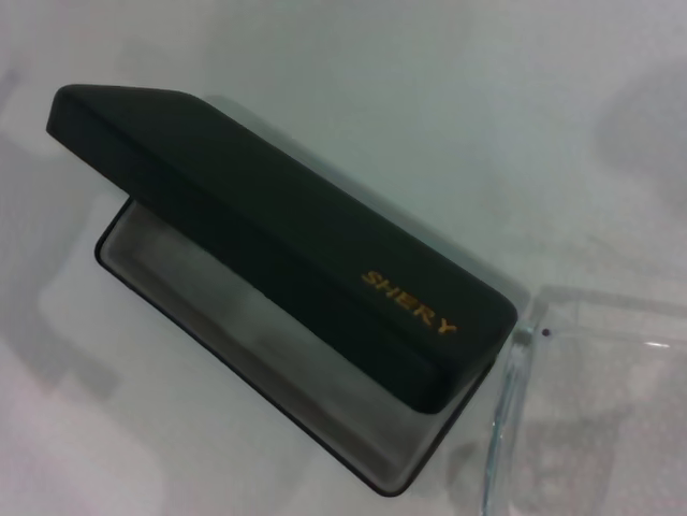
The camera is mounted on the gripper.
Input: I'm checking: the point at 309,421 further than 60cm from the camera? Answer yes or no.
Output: no
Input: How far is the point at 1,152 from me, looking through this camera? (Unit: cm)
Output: The depth is 31.1cm.
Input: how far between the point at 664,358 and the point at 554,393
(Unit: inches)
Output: Just about 1.5in.
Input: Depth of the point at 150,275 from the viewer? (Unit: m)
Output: Roughly 0.273m from the viewpoint.
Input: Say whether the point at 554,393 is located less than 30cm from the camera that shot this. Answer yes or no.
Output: yes
